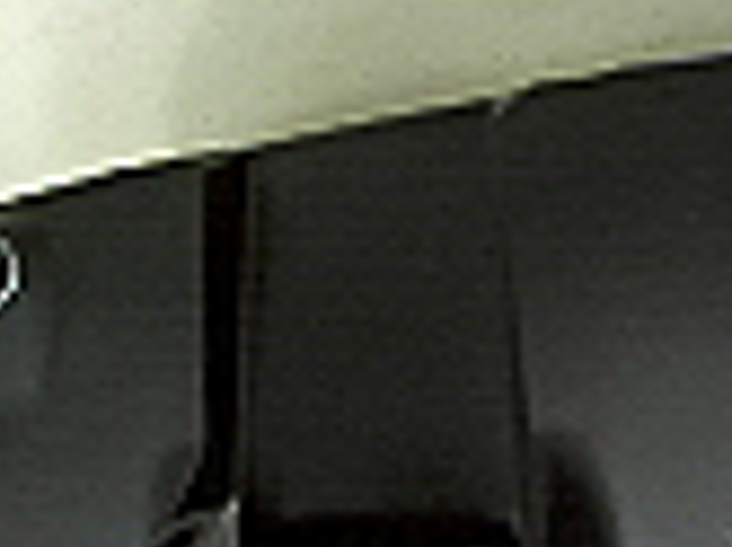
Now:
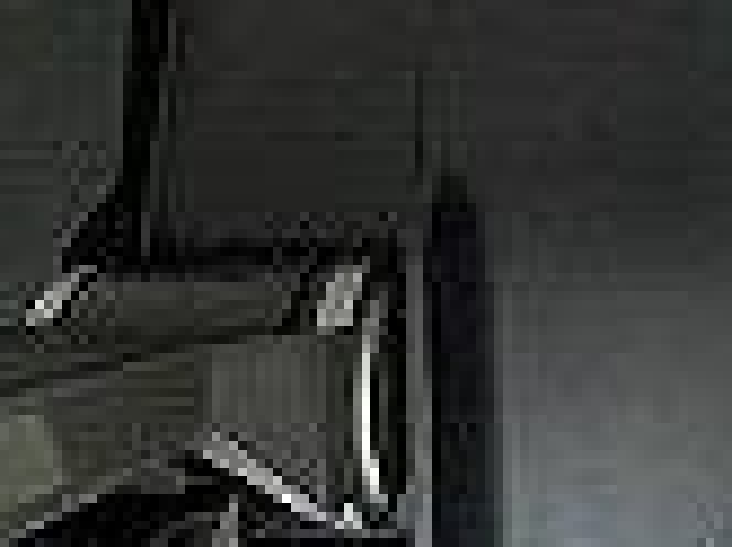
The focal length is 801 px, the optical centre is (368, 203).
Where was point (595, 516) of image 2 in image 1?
out of view
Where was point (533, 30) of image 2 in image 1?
[637, 299]
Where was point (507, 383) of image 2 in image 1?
out of view
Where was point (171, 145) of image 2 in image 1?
[256, 404]
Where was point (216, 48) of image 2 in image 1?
[293, 296]
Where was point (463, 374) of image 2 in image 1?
out of view
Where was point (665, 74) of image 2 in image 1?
out of view
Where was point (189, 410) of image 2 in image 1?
out of view
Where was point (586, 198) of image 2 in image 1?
[720, 490]
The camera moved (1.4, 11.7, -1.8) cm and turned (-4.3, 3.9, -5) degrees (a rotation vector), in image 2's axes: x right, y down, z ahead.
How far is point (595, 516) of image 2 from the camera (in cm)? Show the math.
In image 1: out of view, so can't triangulate
Depth ~ 37.3 cm
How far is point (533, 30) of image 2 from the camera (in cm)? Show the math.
In image 1: (637, 299)
Lens distortion: small
Without the rotation = (637, 299) rotated by (4.3, -3.9, 5) degrees = (570, 257)
Parallax in y = 257 - 30 = 227 px
Pixels from centre = 257 - 203 = 54 px
Depth = (focal length * move down - pixels from centre * move ahead) / parallax = (801 * 11.7 - 54 * (-1.8)) / 227 = (9371.7 - (-97.2)) / 227 = 9468.9 / 227 = 41.7 cm
